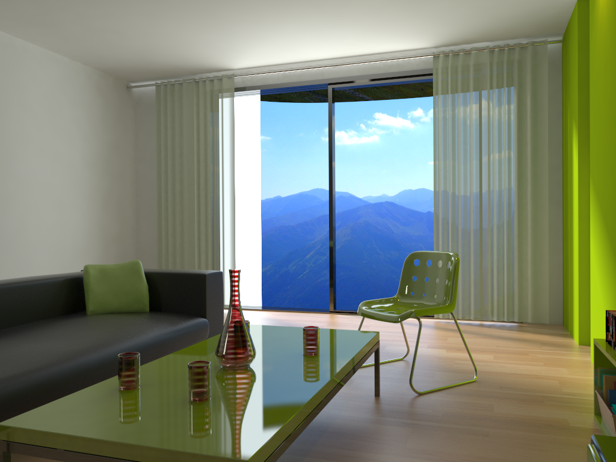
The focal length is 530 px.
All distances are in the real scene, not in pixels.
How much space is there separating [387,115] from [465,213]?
695 centimetres

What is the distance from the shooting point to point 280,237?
38.6 ft

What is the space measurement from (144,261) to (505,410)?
4765 mm

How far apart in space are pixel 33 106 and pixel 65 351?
3391 mm

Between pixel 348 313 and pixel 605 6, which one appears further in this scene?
pixel 348 313

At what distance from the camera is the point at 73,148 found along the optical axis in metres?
5.43

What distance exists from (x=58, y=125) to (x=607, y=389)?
5.06 m

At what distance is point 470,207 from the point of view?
5.08 m

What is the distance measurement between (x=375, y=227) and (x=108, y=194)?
6846 mm

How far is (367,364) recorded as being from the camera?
11.5 ft

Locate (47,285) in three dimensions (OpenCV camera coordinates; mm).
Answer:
(-1560, 326, 3192)

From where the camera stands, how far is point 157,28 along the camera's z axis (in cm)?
459

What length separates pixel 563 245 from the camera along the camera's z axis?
4.84 m

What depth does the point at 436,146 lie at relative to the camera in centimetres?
518

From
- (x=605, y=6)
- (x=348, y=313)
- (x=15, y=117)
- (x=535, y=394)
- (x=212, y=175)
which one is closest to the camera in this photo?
(x=535, y=394)

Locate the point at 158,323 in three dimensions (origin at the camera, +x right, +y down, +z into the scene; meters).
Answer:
(-0.87, 0.54, 3.10)

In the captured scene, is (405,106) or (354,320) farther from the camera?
(405,106)

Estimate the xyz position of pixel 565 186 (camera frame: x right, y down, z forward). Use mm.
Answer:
(2276, -390, 4710)

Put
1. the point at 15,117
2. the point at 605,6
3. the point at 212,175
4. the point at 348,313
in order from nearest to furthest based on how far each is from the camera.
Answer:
the point at 605,6, the point at 15,117, the point at 348,313, the point at 212,175

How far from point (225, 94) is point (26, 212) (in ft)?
7.69

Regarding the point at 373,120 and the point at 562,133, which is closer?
the point at 562,133

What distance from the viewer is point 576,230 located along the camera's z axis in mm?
4151

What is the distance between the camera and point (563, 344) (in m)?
4.11
